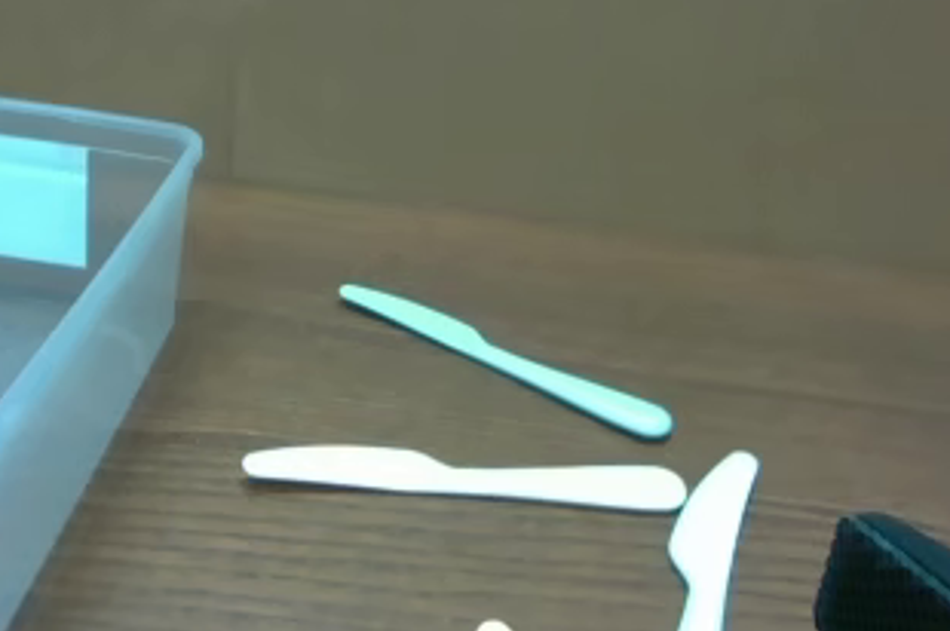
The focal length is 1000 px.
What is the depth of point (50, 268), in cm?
48.9
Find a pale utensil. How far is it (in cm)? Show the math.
Location: (329, 464)
Opposite edges: (243, 460), (683, 491)
Span in pixels = √((683 - 243)² + (491 - 460)²) = 441 px
Physical span ≈ 17.8 cm
Distance from the camera = focal length × physical span / span in pixels = 1000 × 17.8 / 441 = 40.4 cm
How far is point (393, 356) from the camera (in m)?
0.48
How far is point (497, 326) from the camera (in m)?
0.51
